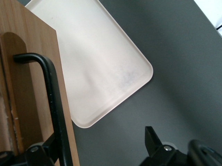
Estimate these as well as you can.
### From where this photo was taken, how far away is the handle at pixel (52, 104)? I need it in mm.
~111 mm

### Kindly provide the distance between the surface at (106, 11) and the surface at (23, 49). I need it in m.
~0.284 m

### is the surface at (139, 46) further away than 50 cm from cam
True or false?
false

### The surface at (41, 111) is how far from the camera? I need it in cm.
~14.5 cm

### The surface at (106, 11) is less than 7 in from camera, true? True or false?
false

